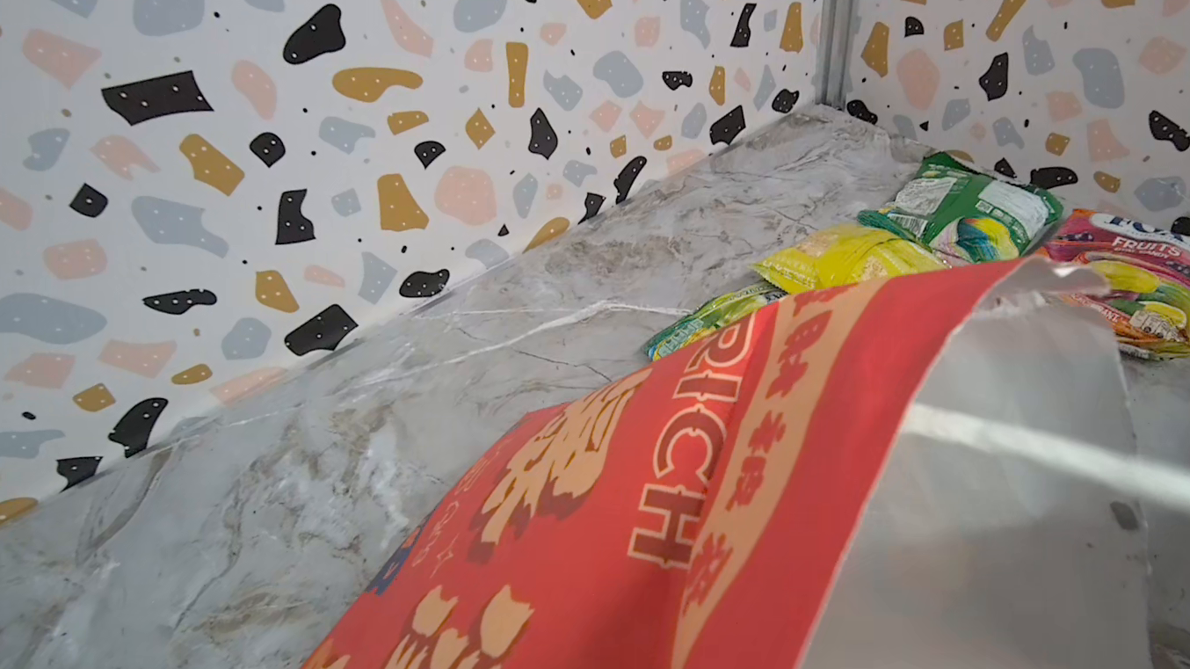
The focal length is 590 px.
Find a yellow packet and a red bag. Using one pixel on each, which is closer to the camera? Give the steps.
Yellow packet: pixel (849, 254), depth ≈ 45.7 cm
Red bag: pixel (615, 576), depth ≈ 12.0 cm
Comparison: 12.0 < 45.7
Closer: red bag
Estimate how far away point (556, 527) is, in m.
0.142
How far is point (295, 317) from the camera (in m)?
0.516
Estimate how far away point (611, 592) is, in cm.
11.9
